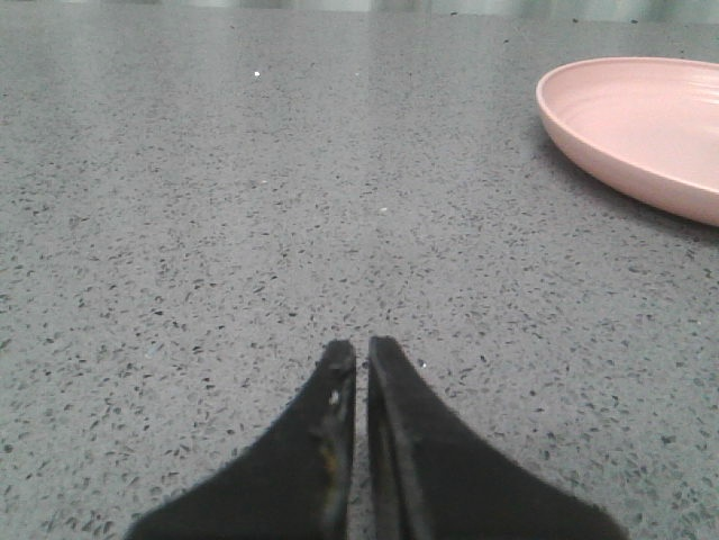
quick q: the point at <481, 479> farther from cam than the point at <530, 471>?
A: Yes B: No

B

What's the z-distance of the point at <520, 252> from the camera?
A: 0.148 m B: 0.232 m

B

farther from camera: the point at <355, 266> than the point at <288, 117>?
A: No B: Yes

A

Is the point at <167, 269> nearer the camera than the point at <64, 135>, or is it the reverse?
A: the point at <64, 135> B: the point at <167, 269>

B

